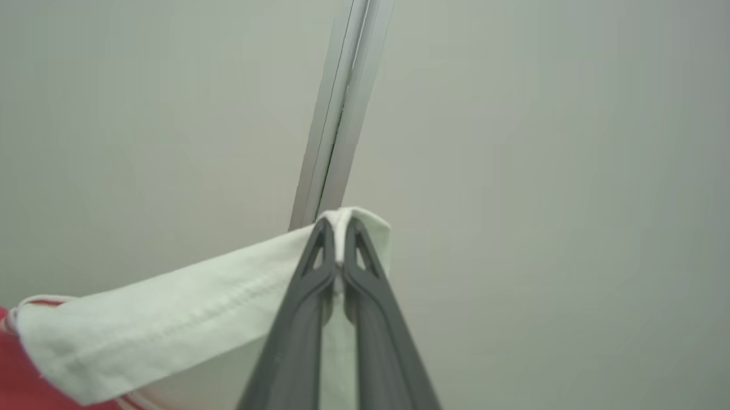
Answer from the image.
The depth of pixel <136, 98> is 47cm.
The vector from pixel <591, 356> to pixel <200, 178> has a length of 64cm.
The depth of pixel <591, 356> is 48cm.
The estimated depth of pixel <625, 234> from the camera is 45cm.
